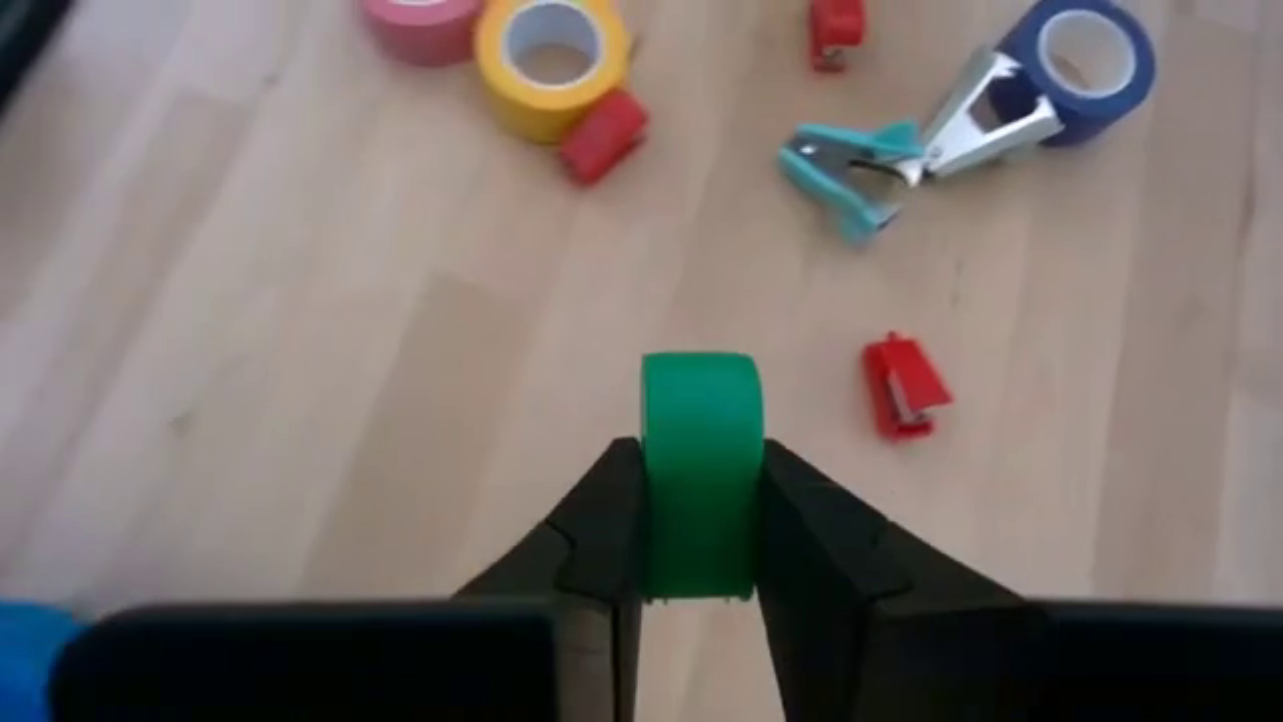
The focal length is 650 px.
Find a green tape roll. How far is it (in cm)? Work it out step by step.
Pixel: (702, 388)
Edge pixels: (702, 353), (702, 596)
Size in pixels = 596 - 353 = 243 px
Real size ≈ 3.5 cm
Distance = focal length * real size / size in pixels = 650 * 3.5 / 243 = 9.4 cm
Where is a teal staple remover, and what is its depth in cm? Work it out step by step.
Pixel: (822, 151)
Edge pixels: (817, 199), (899, 123)
Size in pixels = sqrt((899 - 817)^2 + (199 - 123)^2) = 112 px
Real size ≈ 4.3 cm
Distance = focal length * real size / size in pixels = 650 * 4.3 / 112 = 25.0 cm
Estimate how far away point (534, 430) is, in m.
0.246
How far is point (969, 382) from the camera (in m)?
0.263
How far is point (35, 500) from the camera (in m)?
0.227
